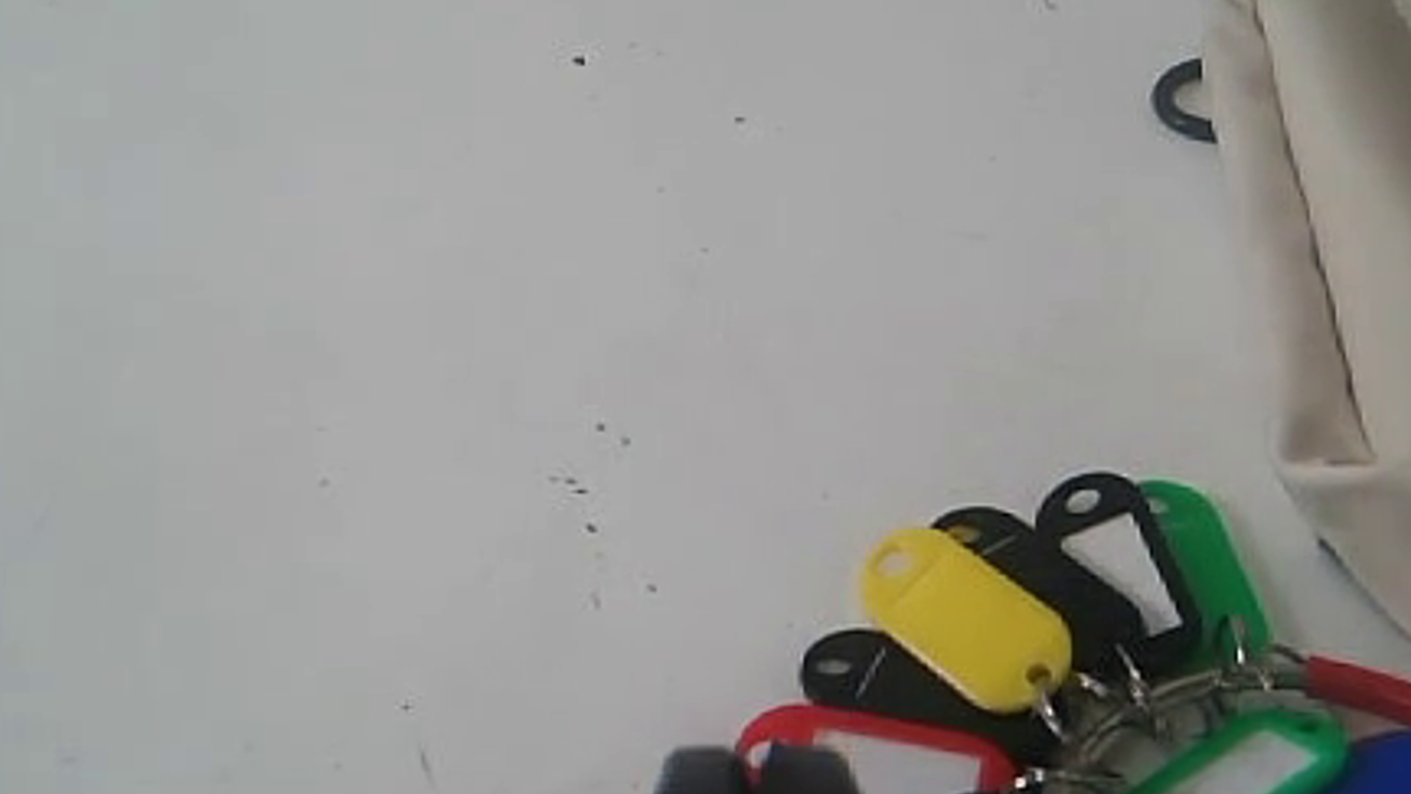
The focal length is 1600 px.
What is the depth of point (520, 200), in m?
0.40
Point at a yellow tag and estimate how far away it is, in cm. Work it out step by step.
Position in the image: (971, 625)
Edge pixels: (929, 663), (999, 577)
Span in pixels = √((999 - 929)² + (663 - 577)²) = 111 px
Physical span ≈ 2.0 cm
Depth = focal length × physical span / span in pixels = 1600 × 2.0 / 111 = 28.8 cm
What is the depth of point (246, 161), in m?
0.41
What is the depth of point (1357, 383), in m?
0.30
